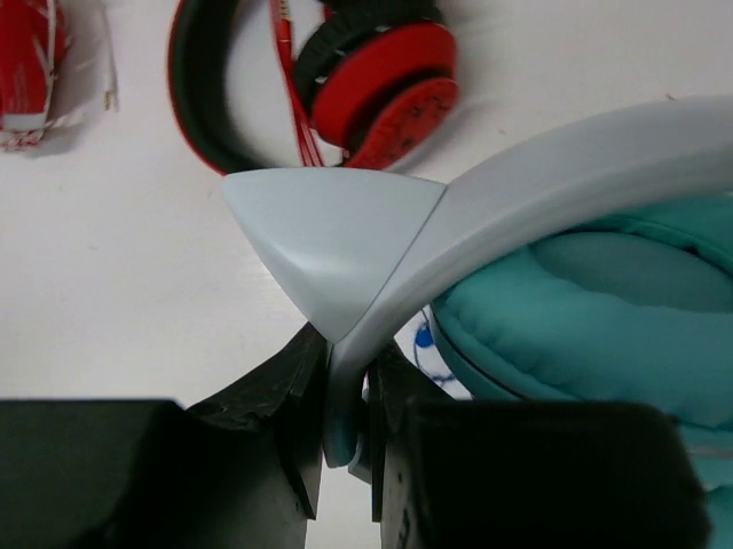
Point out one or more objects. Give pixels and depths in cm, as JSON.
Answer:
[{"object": "teal padded cup", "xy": [573, 309], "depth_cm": 9.1}]

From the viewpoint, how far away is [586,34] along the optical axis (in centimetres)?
25.3

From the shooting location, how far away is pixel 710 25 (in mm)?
237

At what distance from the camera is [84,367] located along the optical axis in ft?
1.225

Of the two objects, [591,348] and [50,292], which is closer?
[591,348]

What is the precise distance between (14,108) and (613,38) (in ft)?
1.259

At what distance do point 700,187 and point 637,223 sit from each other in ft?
0.110

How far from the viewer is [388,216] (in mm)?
97

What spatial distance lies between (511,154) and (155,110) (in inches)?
12.83

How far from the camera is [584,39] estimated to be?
0.254 m

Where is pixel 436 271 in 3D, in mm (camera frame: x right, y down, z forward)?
(14, -1, 89)

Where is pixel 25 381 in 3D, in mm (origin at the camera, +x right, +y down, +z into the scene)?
(-301, 91, 393)

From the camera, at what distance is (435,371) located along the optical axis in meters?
0.291

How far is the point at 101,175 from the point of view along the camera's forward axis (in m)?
0.353

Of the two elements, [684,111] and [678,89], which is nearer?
[684,111]

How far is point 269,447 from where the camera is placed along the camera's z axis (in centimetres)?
6.1

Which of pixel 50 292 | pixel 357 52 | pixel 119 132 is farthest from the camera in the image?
pixel 50 292

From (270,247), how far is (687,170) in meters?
0.081
